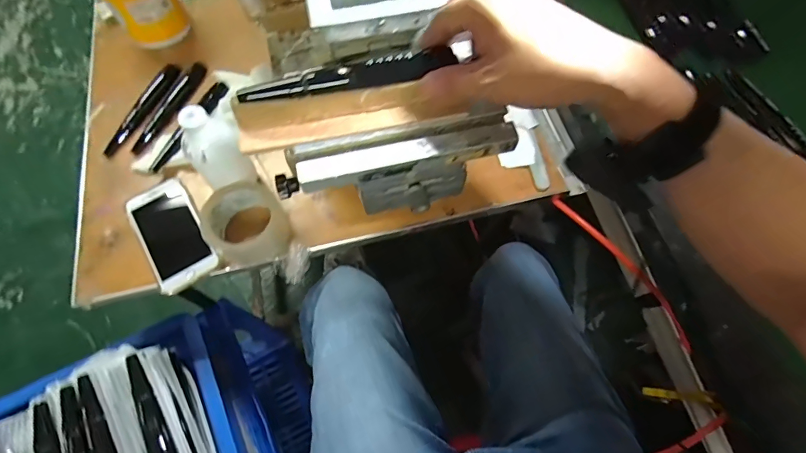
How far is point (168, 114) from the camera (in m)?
0.637
